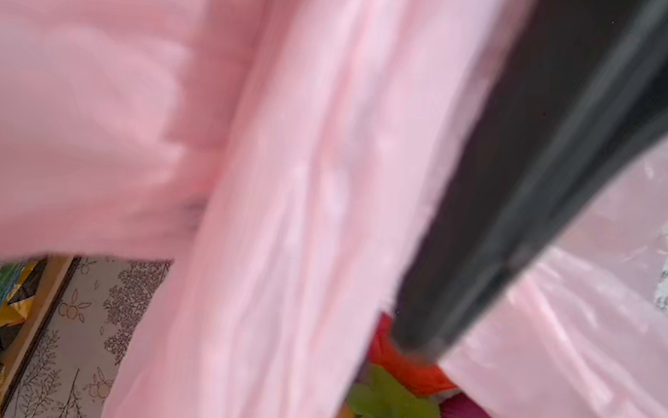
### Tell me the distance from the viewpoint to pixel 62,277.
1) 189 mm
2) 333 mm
2) 333 mm

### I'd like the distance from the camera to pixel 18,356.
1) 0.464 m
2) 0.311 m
2) 0.311 m

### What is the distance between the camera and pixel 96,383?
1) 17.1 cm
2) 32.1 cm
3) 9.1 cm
2) 32.1 cm

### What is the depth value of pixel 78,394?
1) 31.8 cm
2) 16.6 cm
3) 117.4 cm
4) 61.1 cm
1) 31.8 cm

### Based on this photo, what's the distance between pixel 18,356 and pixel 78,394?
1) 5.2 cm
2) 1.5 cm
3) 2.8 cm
1) 5.2 cm

